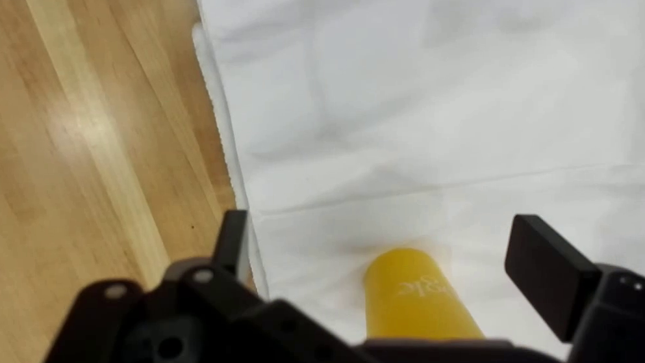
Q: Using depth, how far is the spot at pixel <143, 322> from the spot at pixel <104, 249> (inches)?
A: 11.9 inches.
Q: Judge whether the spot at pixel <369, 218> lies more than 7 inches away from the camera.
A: Yes.
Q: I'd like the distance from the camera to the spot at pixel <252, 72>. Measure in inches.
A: 12.4 inches.
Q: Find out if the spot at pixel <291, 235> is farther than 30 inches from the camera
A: No.
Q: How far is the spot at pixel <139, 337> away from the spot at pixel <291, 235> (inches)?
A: 10.4 inches.
